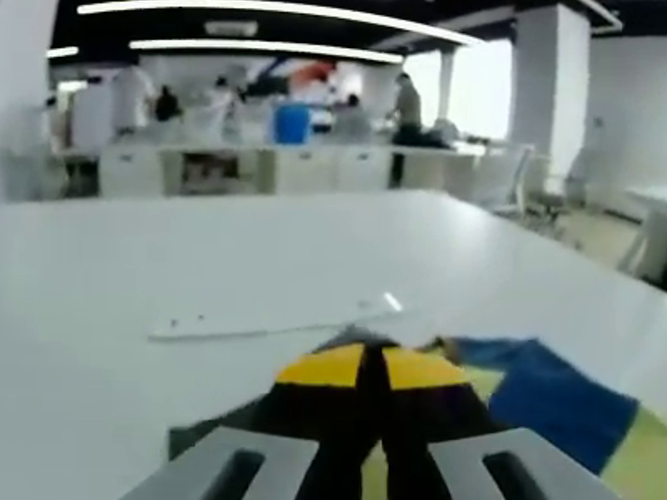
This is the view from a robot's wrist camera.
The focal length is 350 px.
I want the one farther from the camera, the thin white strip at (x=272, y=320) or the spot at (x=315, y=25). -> The spot at (x=315, y=25).
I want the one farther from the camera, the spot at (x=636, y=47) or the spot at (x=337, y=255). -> The spot at (x=636, y=47).
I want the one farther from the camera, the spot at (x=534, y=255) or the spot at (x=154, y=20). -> The spot at (x=154, y=20).
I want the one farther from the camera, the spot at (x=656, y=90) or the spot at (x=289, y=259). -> The spot at (x=656, y=90).
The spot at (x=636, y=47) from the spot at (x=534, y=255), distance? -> That's roughly 4.76m.
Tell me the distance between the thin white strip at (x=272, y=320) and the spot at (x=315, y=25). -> It's about 6.23m.
